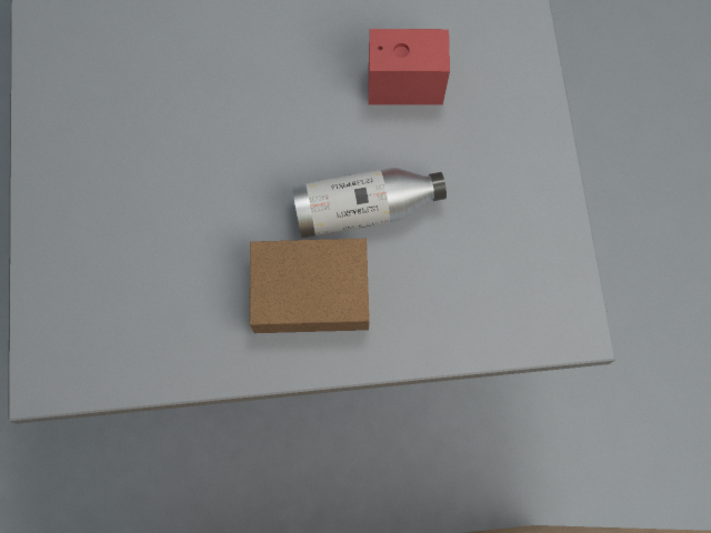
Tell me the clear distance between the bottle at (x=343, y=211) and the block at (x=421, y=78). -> 4 inches.
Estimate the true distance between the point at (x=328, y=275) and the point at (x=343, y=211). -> 3 inches.
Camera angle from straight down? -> 16 deg.
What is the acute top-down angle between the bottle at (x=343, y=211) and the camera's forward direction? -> 79 deg.
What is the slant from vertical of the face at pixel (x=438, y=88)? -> 0 deg.
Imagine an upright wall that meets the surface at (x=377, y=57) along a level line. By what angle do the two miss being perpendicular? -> 0 deg.
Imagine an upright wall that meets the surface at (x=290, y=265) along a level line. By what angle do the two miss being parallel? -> 90 deg.
